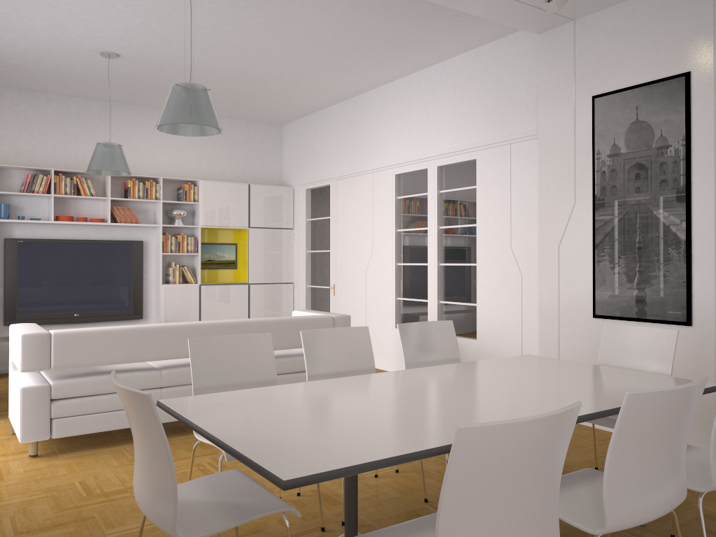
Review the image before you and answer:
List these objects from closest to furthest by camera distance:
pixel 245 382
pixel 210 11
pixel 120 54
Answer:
pixel 245 382
pixel 210 11
pixel 120 54

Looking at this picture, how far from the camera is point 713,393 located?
4.19 meters

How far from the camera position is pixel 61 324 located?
26.2 ft

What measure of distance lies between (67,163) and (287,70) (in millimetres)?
3308

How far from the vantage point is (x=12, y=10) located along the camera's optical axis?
5370mm

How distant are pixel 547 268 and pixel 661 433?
3.41m

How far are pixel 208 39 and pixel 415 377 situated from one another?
14.2 ft

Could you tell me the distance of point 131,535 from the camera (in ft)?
9.83

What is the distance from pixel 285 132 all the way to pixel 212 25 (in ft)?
13.5

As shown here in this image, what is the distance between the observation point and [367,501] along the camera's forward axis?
11.2ft

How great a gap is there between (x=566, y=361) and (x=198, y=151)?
682cm

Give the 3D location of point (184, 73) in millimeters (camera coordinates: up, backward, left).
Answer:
(2100, -7163, 2008)

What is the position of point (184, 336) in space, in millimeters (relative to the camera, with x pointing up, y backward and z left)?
(-616, -4707, 1314)

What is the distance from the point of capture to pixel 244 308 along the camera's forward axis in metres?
9.07

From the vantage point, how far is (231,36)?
597 centimetres

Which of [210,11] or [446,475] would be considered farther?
[210,11]

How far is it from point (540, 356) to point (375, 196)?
4168 mm

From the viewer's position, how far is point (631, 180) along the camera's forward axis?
4686 mm

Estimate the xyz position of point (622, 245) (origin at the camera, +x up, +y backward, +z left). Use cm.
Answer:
(8, -474, -202)

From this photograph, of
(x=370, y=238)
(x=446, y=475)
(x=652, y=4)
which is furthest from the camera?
(x=370, y=238)

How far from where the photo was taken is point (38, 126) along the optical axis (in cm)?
793

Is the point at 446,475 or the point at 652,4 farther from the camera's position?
the point at 652,4

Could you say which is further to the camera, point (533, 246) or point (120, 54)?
point (120, 54)
